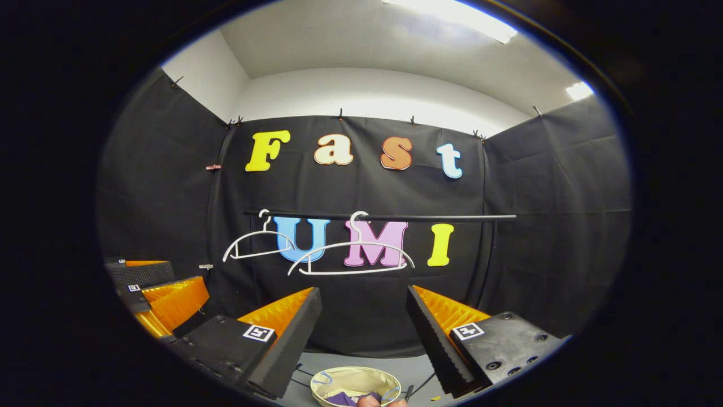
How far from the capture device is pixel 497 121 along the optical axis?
4.627ft

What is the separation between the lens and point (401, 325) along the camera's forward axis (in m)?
0.917

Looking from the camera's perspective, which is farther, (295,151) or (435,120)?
(435,120)

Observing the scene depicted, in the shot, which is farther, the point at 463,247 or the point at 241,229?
the point at 463,247

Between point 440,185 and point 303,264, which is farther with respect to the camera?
point 440,185

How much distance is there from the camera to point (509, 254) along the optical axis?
80.5 centimetres

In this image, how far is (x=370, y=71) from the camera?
1330mm

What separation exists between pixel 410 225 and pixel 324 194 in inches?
20.42

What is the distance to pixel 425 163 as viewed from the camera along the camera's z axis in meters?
1.050

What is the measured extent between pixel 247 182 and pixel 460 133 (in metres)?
1.504

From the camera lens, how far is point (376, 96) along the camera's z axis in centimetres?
129.8

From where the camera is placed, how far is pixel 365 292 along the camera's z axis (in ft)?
3.012

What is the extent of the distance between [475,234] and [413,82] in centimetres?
169.6

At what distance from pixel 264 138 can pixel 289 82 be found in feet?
2.885

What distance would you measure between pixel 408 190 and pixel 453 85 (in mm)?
1691

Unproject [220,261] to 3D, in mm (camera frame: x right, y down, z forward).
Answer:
(-870, 371, 799)

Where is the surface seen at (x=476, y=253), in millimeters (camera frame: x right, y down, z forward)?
(790, 361, 1044)

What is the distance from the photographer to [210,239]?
777 millimetres

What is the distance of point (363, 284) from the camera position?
92.2cm

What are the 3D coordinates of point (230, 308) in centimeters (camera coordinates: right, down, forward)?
(-89.3, 77.5, 78.1)

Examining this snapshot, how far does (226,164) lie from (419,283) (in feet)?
4.775
